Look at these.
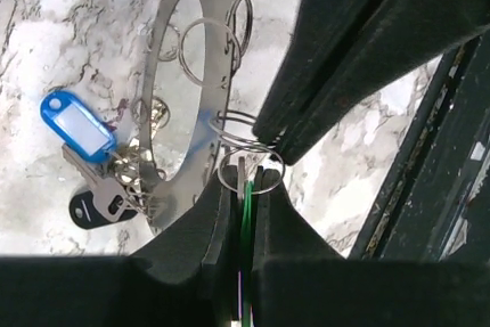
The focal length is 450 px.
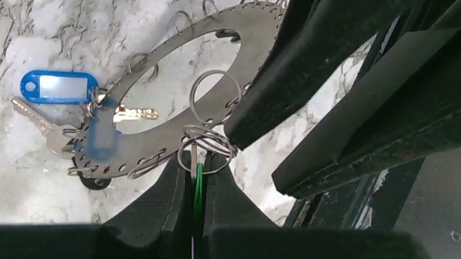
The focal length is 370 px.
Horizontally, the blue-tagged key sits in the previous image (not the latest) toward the left.
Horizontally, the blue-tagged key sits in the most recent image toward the left.
